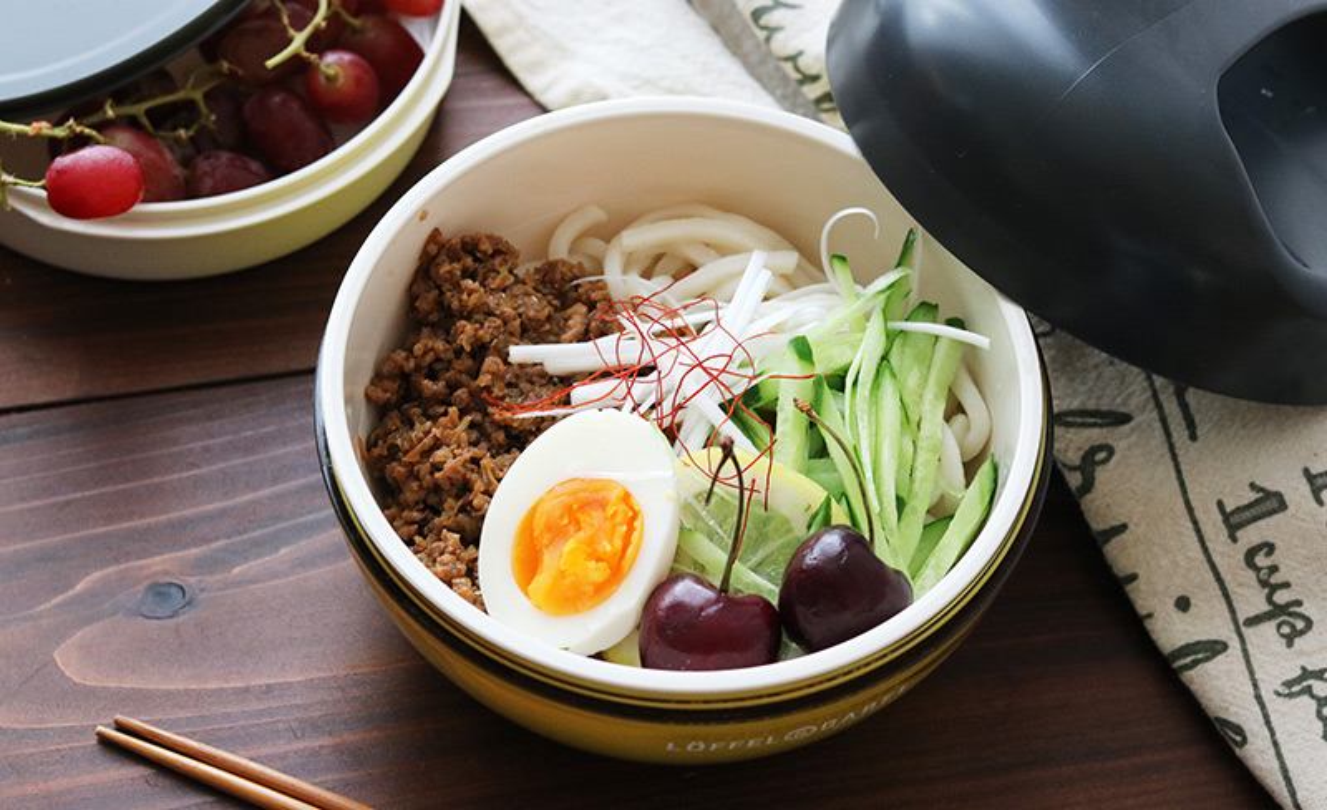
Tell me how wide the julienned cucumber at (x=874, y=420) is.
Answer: Approximately 4.3 cm
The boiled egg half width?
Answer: Approximately 3.8 cm
